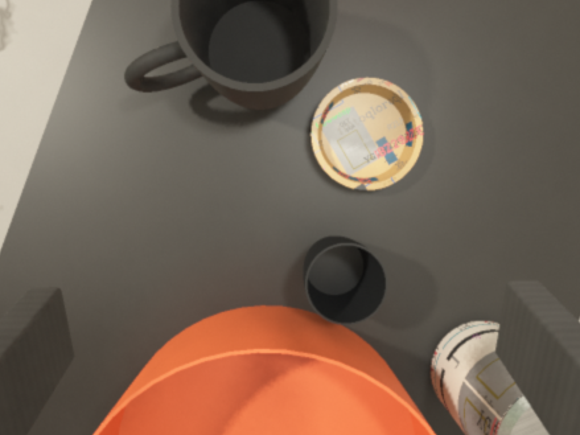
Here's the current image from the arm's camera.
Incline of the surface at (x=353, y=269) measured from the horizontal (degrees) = 0
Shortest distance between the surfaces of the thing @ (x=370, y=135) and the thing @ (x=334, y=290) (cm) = 3.4
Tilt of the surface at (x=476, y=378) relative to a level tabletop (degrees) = 90
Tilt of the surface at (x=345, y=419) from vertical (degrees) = 90
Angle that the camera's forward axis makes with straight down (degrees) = 6
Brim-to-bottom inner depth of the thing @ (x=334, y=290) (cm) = 5.8
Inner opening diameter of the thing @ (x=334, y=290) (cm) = 4.8
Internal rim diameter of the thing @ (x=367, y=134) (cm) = 6.9
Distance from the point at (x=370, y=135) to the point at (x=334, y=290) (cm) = 11.6
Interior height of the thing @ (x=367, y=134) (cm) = 1.3
